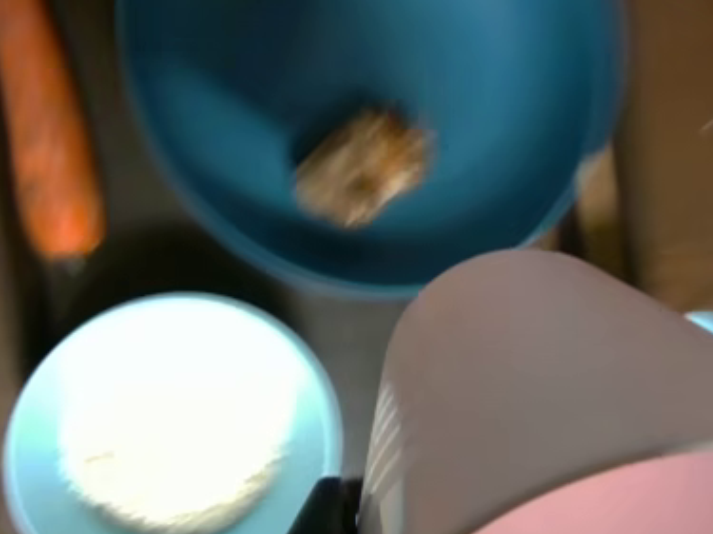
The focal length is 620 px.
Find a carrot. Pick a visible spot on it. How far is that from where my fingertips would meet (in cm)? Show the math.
Where the fingertips would meet: at (355, 507), depth ~ 9.5 cm
Carrot: at (59, 200), depth ~ 23.3 cm
Ahead = object depth - fingertip depth = 23.3 - 9.5 = 13.8 cm
Right of the fingertips ~ -11.3 cm
Down from the fingertips ~ -6.7 cm
Total distance = sqrt(ahead**2 + right**2 + down**2) = sqrt(13.8**2 + (-11.3)**2 + (-6.7)**2) = 19.1 cm
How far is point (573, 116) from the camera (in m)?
0.274
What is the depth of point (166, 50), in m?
0.235
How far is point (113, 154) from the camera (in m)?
0.260
